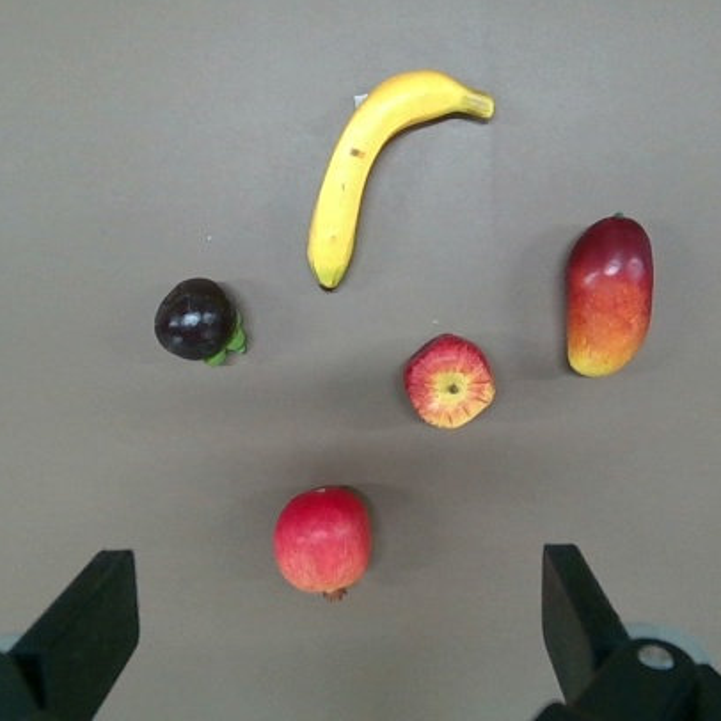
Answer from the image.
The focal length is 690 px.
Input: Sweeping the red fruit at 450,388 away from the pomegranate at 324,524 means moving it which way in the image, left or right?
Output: Right.
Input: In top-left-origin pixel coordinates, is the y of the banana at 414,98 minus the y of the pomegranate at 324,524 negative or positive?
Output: Negative.
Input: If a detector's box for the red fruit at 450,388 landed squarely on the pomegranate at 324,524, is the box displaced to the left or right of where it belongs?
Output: Left.
